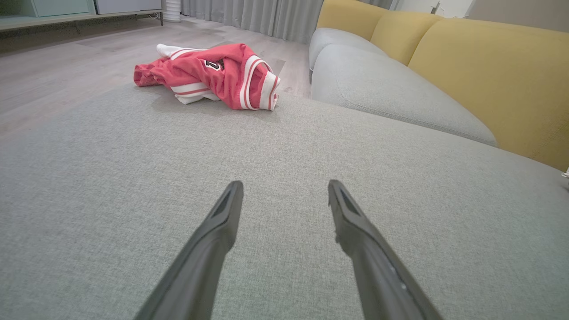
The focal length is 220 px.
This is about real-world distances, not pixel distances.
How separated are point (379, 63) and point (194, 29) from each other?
98.15 inches

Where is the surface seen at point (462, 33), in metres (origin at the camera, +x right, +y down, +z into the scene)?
(0.865, -0.670, 1.015)

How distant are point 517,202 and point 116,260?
46.4 cm

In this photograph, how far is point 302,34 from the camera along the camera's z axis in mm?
3286

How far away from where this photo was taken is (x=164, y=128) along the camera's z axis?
10.42 inches

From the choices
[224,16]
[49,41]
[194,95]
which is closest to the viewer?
[194,95]

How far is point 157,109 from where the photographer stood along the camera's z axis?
0.301 metres

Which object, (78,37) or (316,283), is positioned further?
(78,37)

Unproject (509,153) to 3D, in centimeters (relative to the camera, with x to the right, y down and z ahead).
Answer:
(49.1, -3.5, 45.3)

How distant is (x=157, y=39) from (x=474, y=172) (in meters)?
2.475

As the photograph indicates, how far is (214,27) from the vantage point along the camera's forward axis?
115.96 inches

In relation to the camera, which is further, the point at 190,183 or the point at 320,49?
the point at 320,49

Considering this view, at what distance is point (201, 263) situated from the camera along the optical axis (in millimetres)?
64

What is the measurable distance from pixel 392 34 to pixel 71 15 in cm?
245.4

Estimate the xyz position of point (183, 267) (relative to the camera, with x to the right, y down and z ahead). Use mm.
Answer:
(-29, 28, 61)

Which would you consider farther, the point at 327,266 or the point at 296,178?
the point at 296,178

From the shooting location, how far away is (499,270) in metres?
0.199

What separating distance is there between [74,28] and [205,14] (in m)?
2.013

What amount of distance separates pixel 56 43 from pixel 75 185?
2.069 meters

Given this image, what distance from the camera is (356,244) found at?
3.03 inches

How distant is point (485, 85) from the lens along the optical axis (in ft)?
2.631

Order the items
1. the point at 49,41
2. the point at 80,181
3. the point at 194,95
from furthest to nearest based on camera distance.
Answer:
the point at 49,41, the point at 194,95, the point at 80,181

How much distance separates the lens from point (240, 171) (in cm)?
23.1
